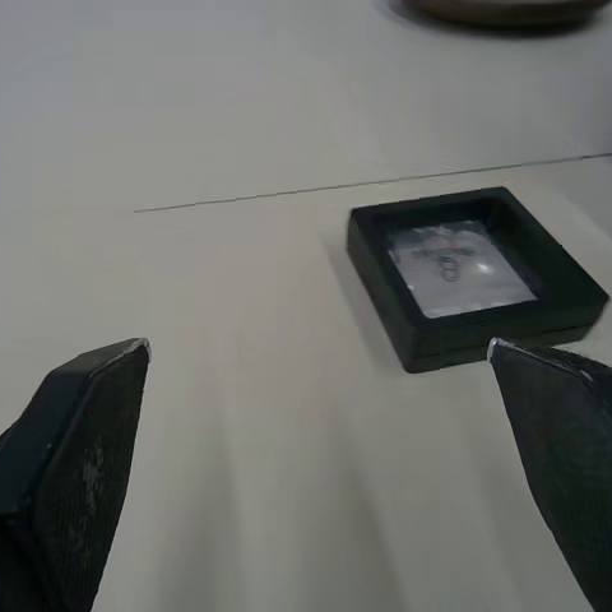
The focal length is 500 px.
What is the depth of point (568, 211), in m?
0.23
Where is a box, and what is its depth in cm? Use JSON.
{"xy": [459, 270], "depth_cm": 19.0}
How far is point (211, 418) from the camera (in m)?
0.16
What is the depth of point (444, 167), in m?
0.26
